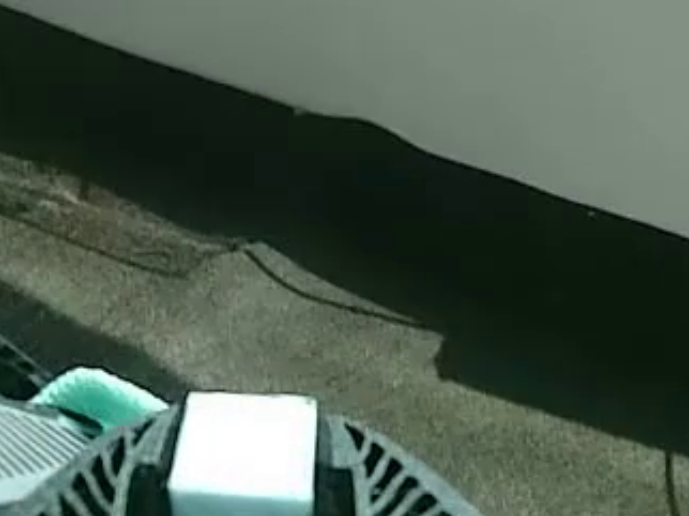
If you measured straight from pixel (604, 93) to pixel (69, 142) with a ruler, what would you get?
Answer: 0.317 meters
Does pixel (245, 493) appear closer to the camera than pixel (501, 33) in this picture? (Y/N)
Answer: Y
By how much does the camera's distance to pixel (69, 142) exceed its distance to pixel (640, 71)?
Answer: 0.160 meters
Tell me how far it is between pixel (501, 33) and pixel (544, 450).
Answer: 0.185 meters
